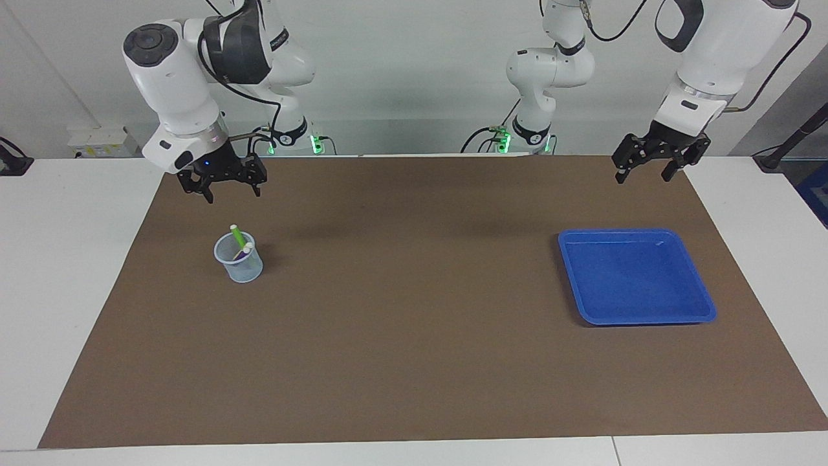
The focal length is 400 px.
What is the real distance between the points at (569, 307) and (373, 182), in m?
0.637
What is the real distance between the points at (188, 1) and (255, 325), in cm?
125.6
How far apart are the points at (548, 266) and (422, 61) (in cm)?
107.9
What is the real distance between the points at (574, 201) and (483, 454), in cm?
72.3
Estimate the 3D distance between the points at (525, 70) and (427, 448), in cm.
98.5
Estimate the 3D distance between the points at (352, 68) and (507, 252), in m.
1.097
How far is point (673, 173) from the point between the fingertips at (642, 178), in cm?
5.0
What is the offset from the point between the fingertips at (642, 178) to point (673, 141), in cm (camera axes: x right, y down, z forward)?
-1.9, -4.4, -12.0
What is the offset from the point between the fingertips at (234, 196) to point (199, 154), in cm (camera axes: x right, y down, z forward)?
2.5, -5.1, -17.8
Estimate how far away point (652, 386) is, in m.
0.854
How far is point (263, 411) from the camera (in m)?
0.812
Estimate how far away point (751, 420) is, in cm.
82.4
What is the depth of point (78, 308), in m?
0.931
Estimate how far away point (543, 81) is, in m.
1.144
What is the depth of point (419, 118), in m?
1.908
